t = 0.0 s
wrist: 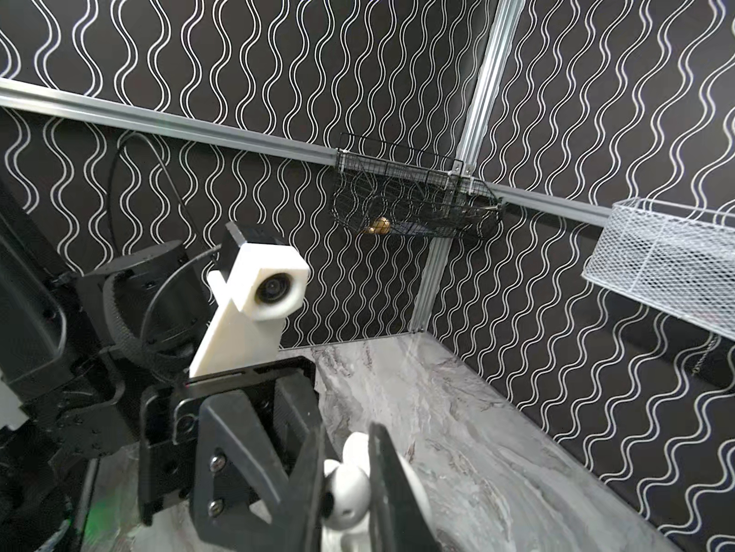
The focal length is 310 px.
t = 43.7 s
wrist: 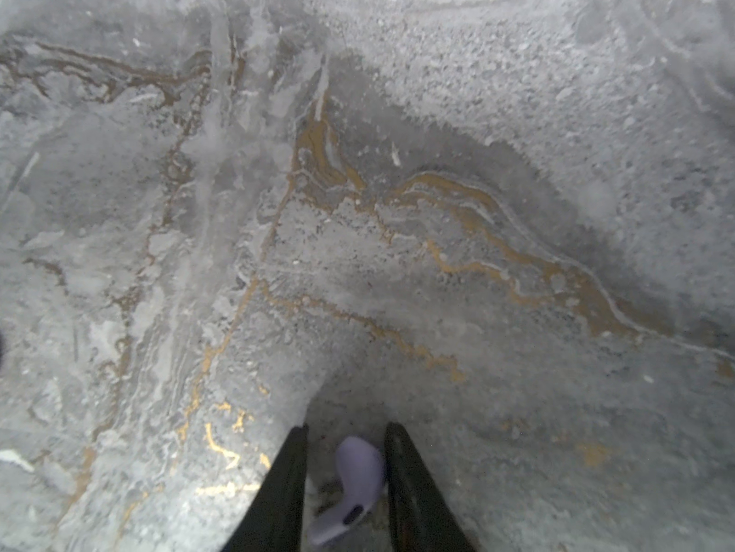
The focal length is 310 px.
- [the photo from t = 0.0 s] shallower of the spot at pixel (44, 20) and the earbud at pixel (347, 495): earbud at pixel (347, 495)
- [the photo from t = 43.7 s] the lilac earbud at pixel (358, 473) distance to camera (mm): 94
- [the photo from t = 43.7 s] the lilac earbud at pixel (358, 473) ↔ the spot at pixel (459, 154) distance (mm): 100
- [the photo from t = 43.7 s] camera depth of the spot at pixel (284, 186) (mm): 103
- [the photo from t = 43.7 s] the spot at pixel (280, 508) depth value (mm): 64
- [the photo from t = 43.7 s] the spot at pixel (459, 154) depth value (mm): 105
